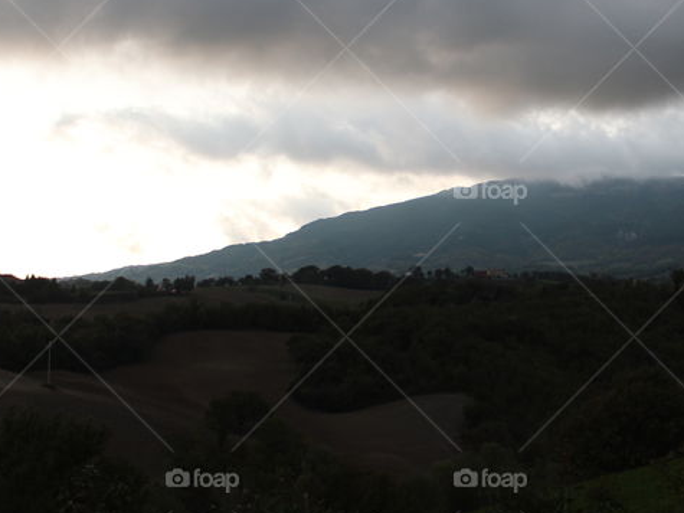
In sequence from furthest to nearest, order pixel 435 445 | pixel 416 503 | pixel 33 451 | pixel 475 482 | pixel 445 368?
1. pixel 445 368
2. pixel 435 445
3. pixel 416 503
4. pixel 33 451
5. pixel 475 482

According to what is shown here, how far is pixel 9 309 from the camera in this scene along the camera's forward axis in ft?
274

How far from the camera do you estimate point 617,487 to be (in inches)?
611

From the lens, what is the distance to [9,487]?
87.3 feet

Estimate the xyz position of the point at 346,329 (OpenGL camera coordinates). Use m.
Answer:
(0.45, -5.77, -77.00)

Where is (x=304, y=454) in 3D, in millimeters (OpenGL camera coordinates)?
(-1594, -8896, -44051)

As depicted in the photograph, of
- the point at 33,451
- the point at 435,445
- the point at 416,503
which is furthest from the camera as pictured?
the point at 435,445

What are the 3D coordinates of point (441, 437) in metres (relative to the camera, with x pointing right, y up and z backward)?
(6.86, -12.37, -65.77)

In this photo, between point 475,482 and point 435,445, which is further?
point 435,445

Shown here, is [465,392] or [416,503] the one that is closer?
[416,503]

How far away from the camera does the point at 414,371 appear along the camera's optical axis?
253ft

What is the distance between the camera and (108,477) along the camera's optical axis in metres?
25.0

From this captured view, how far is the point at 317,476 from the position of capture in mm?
39551

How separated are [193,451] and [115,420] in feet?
54.2

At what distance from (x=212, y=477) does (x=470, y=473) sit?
5.61 m

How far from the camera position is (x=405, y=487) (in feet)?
143

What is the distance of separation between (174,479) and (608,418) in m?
23.7

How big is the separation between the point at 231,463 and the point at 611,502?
26.4 meters

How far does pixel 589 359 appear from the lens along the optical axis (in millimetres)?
75696

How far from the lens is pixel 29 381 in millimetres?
65150

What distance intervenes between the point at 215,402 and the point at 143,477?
132 ft

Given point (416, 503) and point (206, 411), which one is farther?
point (206, 411)

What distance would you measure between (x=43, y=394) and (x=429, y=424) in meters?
25.5
